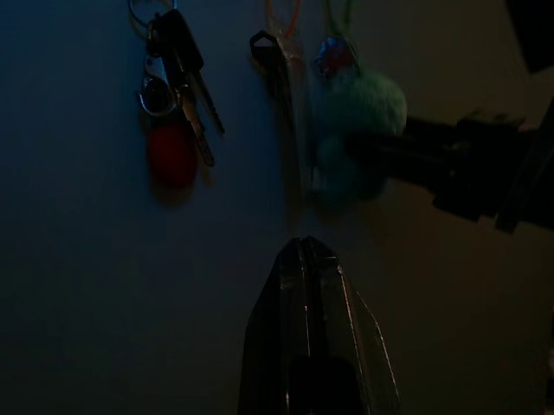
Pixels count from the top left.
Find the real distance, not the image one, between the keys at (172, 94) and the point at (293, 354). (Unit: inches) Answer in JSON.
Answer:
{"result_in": 5.9}
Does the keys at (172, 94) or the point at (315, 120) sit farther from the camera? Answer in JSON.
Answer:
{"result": "point at (315, 120)"}
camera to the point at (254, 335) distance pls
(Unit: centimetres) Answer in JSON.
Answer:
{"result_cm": 7.9}
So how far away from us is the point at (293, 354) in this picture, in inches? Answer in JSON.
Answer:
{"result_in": 2.7}
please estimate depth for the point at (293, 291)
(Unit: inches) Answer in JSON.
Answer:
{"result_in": 3.2}
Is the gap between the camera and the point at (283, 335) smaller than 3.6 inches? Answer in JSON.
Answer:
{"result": true}
